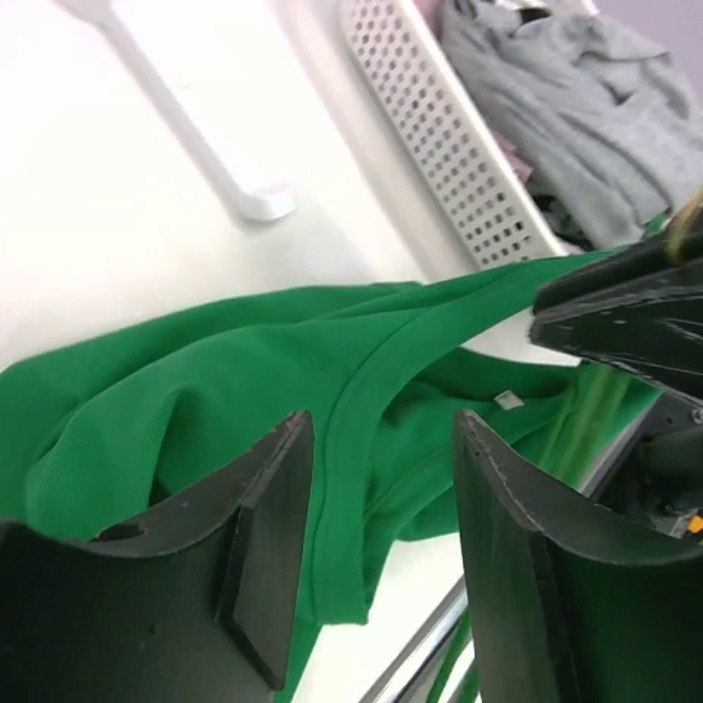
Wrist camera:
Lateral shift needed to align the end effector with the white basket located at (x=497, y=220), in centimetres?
8.0 centimetres right
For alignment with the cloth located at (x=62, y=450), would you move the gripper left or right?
Left
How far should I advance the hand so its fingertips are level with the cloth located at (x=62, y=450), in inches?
1.3 inches
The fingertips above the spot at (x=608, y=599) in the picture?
Yes
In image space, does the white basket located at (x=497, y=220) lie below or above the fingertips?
Above
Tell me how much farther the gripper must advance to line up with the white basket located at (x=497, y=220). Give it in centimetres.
24.5 centimetres
